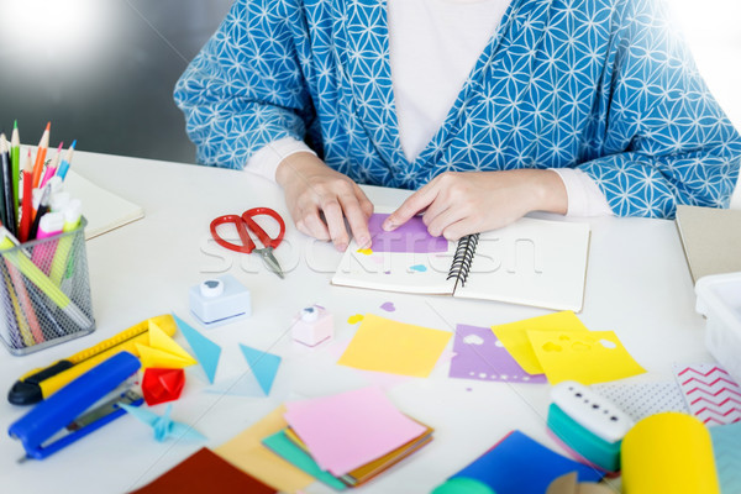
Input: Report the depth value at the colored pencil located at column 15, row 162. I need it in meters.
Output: 1.048 m.
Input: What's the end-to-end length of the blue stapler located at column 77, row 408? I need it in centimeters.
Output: 12.5 cm.
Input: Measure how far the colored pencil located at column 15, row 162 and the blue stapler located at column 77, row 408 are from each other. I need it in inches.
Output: 10.3 in.
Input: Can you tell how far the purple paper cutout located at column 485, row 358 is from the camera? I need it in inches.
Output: 41.9 in.
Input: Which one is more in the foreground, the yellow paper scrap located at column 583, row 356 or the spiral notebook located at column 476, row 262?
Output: The yellow paper scrap.
